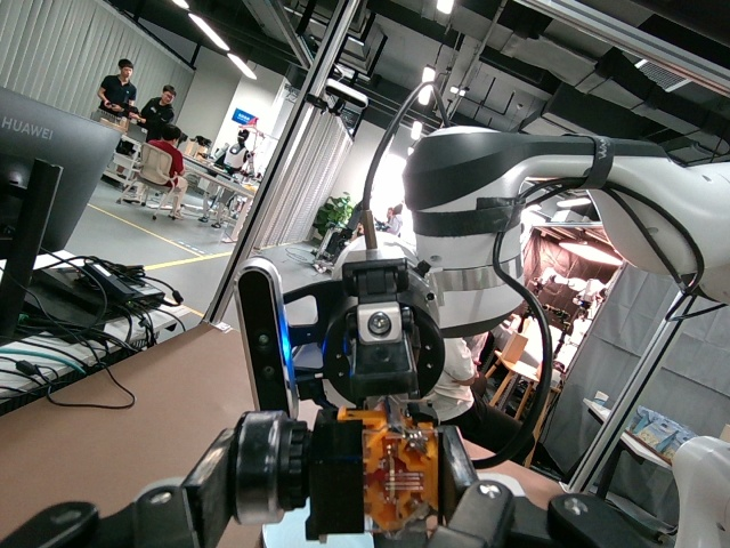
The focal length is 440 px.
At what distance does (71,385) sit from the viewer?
776mm

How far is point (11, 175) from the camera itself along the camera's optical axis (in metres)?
0.80

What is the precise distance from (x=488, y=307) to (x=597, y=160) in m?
0.17

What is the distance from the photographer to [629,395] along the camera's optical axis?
129.9cm

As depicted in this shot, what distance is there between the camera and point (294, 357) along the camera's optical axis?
27.2cm

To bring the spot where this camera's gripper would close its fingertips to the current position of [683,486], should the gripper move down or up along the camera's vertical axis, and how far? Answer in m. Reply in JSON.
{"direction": "down", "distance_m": 0.262}

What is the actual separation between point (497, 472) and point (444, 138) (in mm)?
1088

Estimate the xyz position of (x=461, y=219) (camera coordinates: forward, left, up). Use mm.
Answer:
(379, -79, 51)

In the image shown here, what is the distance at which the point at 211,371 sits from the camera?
1.04 m

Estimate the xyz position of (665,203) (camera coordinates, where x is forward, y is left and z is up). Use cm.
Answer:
(43.2, -29.3, 7.4)

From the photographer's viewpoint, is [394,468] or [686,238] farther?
[686,238]

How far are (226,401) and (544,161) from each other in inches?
31.98

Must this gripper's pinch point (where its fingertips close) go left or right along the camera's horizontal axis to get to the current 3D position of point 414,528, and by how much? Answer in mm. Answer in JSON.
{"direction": "right", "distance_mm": 24}

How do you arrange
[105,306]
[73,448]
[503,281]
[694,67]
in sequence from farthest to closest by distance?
[694,67]
[105,306]
[73,448]
[503,281]

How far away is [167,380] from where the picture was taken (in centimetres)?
92.1

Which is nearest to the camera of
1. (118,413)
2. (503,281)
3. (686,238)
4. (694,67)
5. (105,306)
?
(503,281)

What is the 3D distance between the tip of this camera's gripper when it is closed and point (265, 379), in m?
0.09

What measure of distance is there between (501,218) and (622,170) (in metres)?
0.15

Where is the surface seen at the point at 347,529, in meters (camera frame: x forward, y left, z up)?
(0.134, 0.006, -0.076)

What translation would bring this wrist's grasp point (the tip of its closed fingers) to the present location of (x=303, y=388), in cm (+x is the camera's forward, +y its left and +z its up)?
(10.1, 2.8, -0.4)

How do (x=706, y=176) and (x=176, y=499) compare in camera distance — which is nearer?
(x=176, y=499)

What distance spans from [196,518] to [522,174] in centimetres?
35.3

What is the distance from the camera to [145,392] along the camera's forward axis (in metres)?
0.85

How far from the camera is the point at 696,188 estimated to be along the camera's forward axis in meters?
0.43

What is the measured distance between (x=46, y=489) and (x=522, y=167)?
0.68 meters

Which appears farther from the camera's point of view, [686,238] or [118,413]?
[118,413]

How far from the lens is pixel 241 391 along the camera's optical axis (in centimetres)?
101.8
